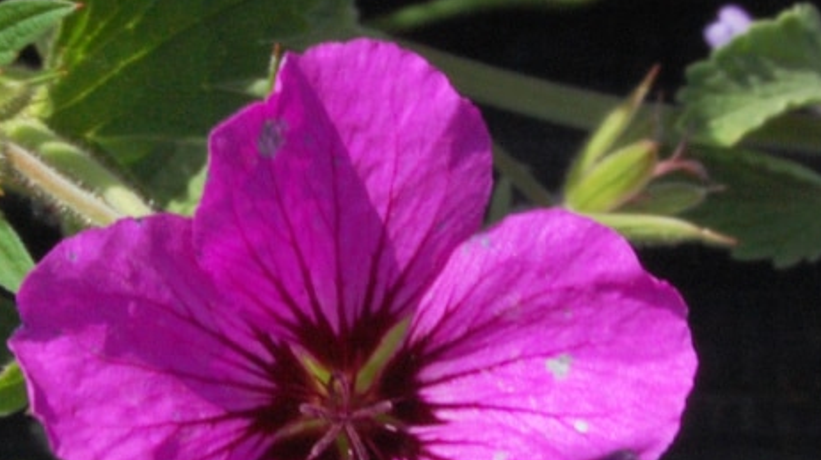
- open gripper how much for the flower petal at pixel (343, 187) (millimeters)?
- roughly 17mm
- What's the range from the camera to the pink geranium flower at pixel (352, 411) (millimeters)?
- Estimated at 161mm.
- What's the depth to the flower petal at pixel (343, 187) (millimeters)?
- Depth: 152mm.
